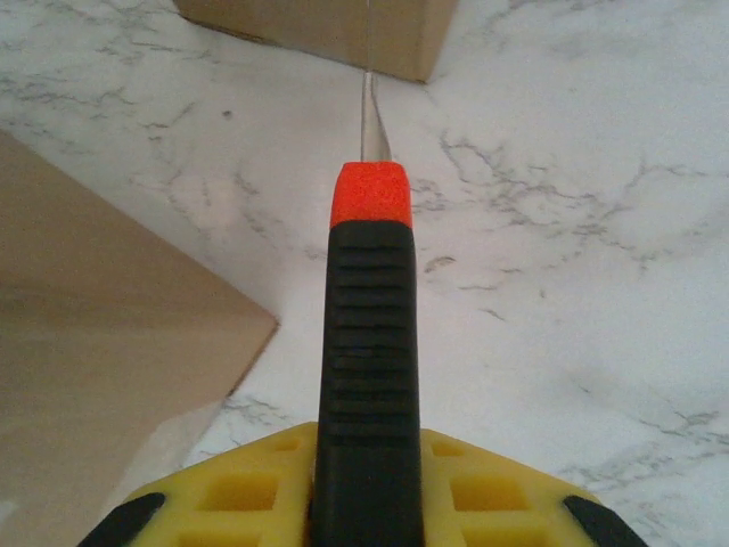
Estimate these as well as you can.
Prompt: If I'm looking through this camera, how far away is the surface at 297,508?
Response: Estimated at 65 millimeters.

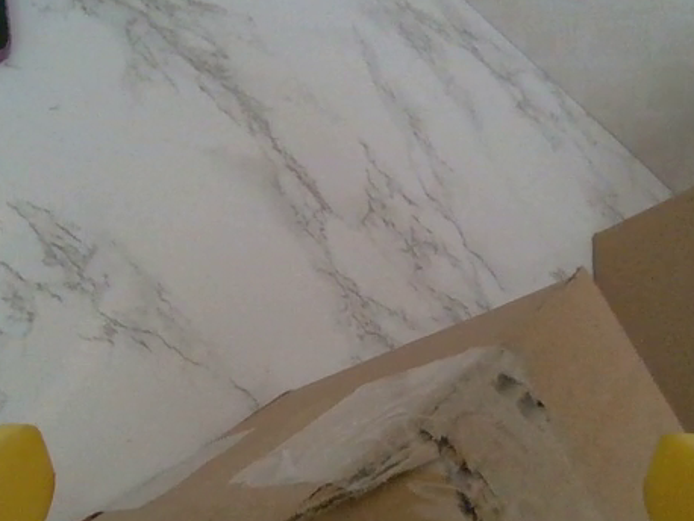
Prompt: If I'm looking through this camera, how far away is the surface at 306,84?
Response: Estimated at 341 millimeters.

